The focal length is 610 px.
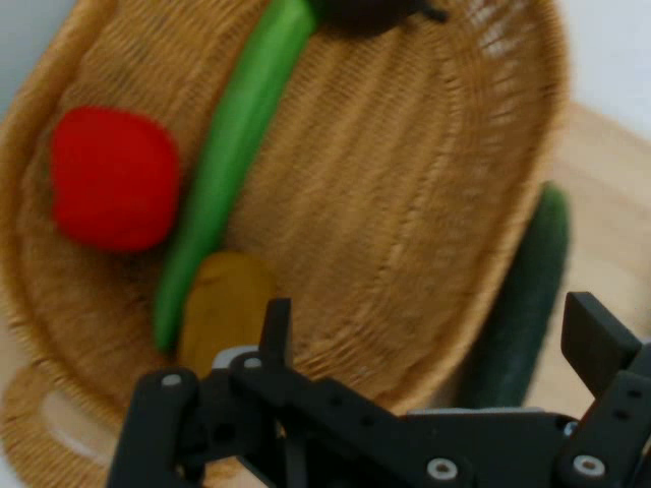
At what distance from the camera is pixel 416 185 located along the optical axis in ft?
1.285

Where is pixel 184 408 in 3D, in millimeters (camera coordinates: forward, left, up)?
(120, 27, -32)

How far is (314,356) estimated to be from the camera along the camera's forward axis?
0.365 m

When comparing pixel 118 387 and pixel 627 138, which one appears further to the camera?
pixel 627 138

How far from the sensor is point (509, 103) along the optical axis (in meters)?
0.379

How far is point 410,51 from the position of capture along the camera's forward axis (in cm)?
41.1

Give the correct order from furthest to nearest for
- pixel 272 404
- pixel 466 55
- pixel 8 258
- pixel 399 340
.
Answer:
pixel 466 55 → pixel 399 340 → pixel 8 258 → pixel 272 404

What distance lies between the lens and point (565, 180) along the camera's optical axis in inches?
15.71

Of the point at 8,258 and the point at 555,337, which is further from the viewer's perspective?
the point at 555,337

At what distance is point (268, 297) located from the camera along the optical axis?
1.053 ft

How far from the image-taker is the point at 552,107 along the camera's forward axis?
0.344 metres

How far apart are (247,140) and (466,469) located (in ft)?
0.983

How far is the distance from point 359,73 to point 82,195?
0.634 feet

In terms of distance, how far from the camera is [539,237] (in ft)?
1.202

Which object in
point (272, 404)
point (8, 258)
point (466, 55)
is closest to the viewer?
point (272, 404)

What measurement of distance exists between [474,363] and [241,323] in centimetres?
13.9

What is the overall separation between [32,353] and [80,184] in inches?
3.34

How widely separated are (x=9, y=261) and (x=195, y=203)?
0.100 m

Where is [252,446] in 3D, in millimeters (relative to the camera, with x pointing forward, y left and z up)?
(125, 15, -41)

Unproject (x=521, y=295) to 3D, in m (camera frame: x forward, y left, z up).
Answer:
(0.355, -0.112, -0.030)

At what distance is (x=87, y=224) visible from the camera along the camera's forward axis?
1.045 feet

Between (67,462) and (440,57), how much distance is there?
0.323m

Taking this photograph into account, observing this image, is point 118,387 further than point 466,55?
No
